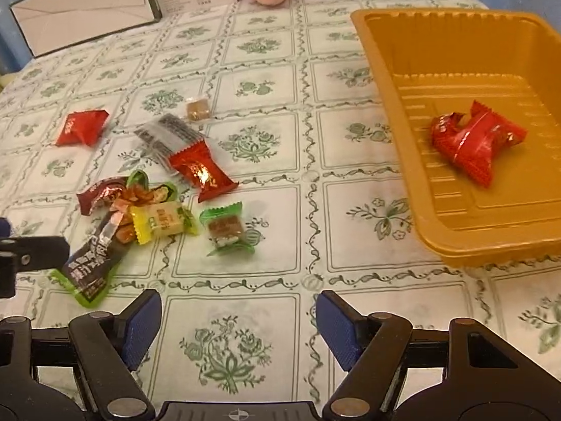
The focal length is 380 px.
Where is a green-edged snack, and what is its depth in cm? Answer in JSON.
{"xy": [223, 222], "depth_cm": 25.1}
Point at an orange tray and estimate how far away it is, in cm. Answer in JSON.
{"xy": [537, 89], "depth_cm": 27.5}
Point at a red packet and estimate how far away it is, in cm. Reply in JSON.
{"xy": [81, 126], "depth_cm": 36.4}
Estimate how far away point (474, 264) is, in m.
0.195
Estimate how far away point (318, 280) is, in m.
0.221
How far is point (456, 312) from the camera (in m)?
0.184
